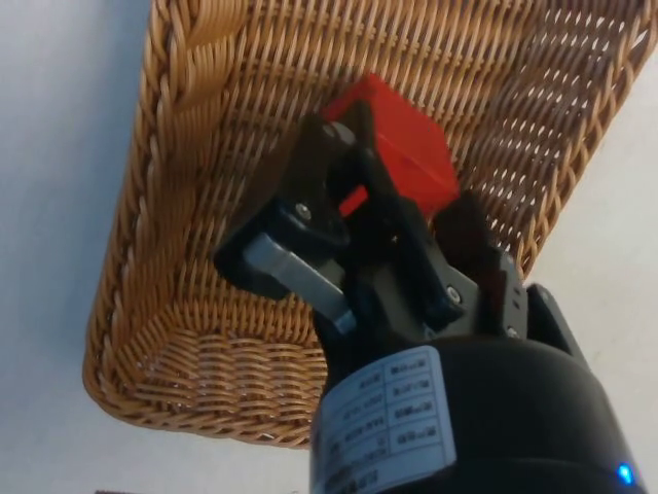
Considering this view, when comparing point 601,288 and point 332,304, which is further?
point 601,288

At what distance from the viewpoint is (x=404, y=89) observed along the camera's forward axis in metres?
0.300

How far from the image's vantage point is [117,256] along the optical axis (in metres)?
0.267

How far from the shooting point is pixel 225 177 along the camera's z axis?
309mm

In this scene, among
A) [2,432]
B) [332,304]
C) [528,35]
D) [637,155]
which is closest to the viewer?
[332,304]

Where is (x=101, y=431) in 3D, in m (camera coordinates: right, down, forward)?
(-0.144, 0.109, 0.396)

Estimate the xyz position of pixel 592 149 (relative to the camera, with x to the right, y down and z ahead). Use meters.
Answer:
(0.112, -0.046, 0.269)

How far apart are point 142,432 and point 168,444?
19 mm

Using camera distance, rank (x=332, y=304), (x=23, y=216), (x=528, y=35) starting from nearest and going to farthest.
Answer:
(x=332, y=304)
(x=528, y=35)
(x=23, y=216)

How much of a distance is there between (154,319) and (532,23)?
235mm

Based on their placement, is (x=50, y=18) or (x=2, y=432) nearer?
(x=50, y=18)

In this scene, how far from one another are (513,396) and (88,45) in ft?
0.815

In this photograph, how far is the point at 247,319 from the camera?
1.161 feet

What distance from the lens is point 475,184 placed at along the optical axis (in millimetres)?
317

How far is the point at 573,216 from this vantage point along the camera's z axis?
36.7cm

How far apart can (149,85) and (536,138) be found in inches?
6.67

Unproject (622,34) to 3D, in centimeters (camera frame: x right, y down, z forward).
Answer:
(11.6, -8.9, 25.1)

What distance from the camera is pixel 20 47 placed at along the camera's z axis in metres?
0.276

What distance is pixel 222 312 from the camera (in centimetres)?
34.7

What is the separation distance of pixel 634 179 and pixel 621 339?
12.0cm

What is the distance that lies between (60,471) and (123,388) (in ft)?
0.465

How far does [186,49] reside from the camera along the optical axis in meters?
0.236

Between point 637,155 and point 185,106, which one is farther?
point 637,155
